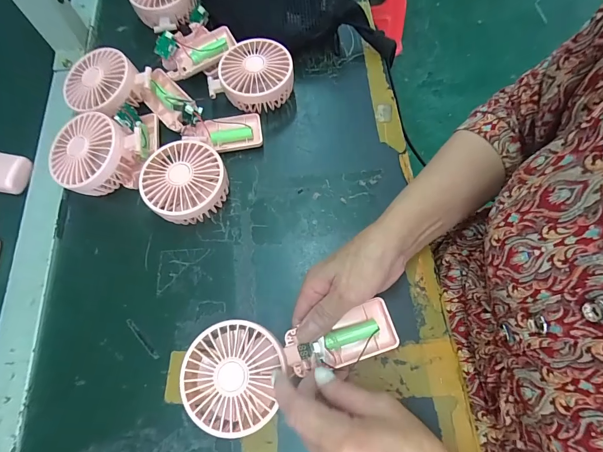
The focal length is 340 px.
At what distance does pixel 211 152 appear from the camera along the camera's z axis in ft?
1.181

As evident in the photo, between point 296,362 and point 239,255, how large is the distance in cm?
12.5

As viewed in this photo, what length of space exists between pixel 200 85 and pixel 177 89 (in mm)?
37

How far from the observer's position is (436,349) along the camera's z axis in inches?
12.31

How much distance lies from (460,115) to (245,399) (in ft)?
4.660

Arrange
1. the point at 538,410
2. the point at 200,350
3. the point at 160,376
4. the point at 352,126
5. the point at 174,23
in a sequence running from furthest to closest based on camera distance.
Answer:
the point at 174,23, the point at 352,126, the point at 160,376, the point at 200,350, the point at 538,410

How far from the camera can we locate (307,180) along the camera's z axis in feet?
1.271

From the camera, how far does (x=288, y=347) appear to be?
11.67 inches

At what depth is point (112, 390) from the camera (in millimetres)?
316

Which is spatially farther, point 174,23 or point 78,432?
point 174,23

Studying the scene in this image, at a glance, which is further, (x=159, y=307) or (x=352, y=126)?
(x=352, y=126)

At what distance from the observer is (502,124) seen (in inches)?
12.52

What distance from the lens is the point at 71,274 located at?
14.06 inches

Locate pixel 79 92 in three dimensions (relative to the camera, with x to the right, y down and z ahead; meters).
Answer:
(-0.259, -0.156, 0.397)

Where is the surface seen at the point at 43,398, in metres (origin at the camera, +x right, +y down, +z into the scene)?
(-0.239, 0.159, 0.314)

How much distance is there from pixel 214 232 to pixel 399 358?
0.739ft

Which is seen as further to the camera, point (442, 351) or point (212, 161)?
point (212, 161)

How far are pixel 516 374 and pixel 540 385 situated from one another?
0.075 ft

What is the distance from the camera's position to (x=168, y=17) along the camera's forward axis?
0.457 meters

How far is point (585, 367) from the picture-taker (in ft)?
0.630

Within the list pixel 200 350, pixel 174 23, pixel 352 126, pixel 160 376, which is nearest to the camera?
pixel 200 350

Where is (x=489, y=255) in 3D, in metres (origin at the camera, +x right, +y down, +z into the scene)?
(0.147, 0.023, 0.265)

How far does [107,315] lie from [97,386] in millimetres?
65
